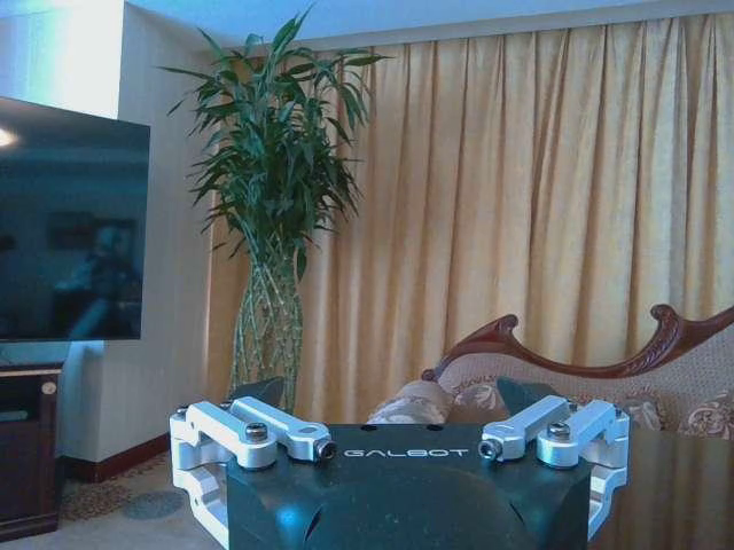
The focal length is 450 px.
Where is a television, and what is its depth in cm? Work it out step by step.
Pixel: (70, 218)
Edge pixels: (74, 112), (74, 340)
Size in pixels = 340 - 112 = 228 px
Actual size: about 94.1 cm
Depth = focal length * actual size / size in pixels = 450 * 94.1 / 228 = 185.7 cm
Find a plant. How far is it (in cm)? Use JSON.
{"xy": [275, 230], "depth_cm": 195.8}
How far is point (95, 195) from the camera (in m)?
1.885
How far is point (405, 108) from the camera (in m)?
2.530
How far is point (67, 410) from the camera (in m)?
2.112
